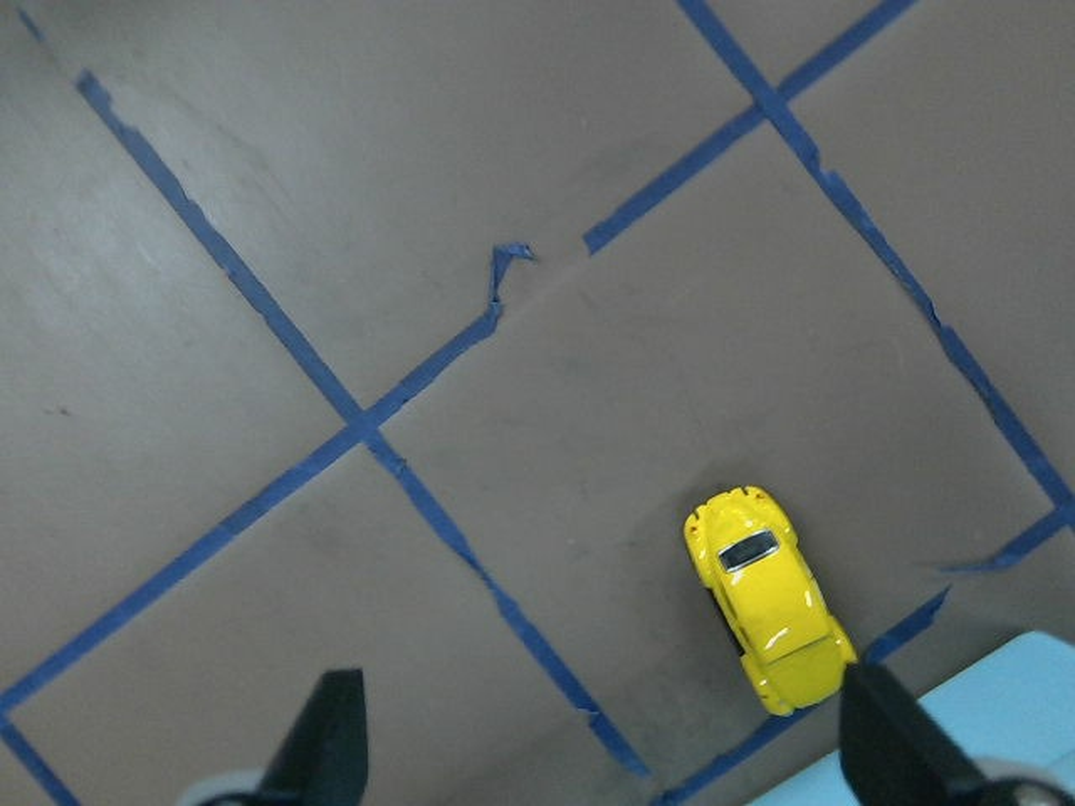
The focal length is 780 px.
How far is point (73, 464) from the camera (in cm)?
37.6
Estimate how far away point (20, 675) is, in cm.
38.7
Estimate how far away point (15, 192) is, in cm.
36.5
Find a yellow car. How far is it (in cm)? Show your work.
Position in the image: (797, 650)
Edges: (717, 495), (819, 701)
Span in pixels = √((819 - 717)² + (701 - 495)²) = 230 px
Physical span ≈ 10.2 cm
Distance from the camera = focal length · physical span / span in pixels = 780 · 10.2 / 230 = 34.6 cm
